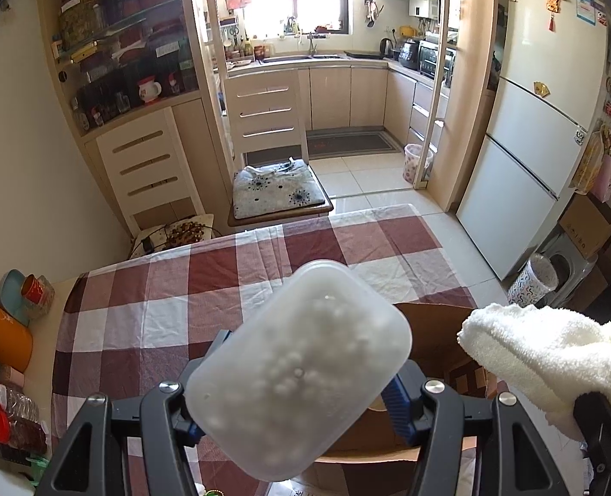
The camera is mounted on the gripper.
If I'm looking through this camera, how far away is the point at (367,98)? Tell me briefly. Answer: Around 86.4 in.
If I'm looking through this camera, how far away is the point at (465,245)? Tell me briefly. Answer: Around 57.0 in.
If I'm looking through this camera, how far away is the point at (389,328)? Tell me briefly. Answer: Around 2.5 in.
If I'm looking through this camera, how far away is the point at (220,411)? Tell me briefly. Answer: Around 2.3 in.
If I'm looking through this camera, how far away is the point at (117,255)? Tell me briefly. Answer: Around 44.0 in.
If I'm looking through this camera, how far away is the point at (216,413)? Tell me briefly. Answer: Around 2.3 in.
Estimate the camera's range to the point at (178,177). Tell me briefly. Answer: Its depth is about 38.3 in.
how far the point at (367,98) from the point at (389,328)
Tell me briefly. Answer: My estimate is 104.1 in.
